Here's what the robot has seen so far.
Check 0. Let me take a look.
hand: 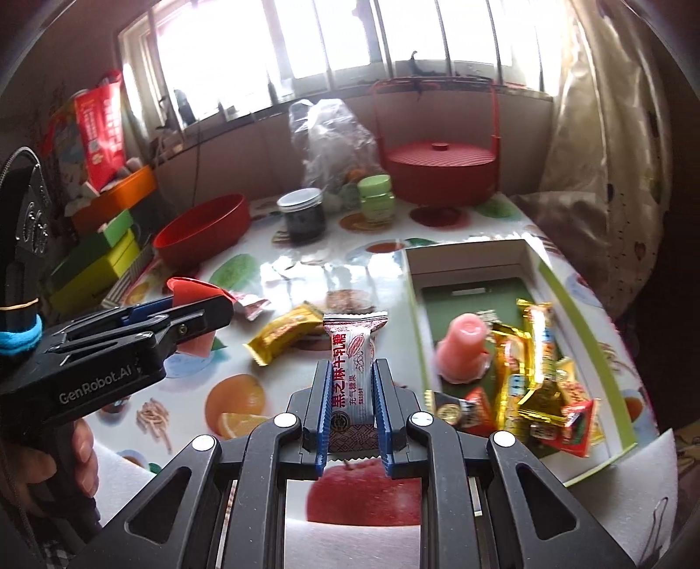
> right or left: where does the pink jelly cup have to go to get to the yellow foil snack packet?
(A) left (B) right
A
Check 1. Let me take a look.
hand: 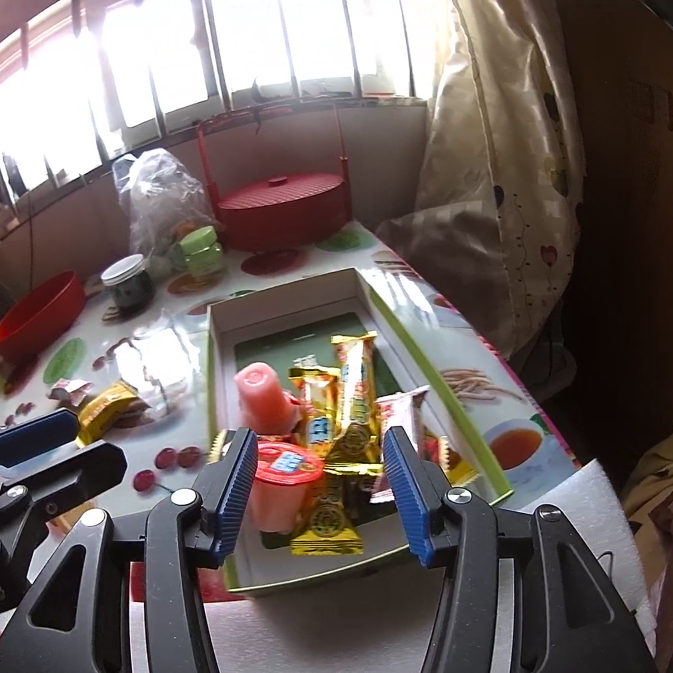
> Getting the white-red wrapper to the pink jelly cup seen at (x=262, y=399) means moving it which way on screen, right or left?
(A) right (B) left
B
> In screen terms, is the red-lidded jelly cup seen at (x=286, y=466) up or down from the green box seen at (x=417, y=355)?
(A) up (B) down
B
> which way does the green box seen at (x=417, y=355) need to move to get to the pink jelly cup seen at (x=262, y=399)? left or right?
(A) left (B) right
A
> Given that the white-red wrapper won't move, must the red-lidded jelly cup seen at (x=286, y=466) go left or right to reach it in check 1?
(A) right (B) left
A
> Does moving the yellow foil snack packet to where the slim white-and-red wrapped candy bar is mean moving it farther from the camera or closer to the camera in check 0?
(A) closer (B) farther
A
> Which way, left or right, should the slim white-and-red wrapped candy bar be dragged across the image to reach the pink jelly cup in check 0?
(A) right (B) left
A
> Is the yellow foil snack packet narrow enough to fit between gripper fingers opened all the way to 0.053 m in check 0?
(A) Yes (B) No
A
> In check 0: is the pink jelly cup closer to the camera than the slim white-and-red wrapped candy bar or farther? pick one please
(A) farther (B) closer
A
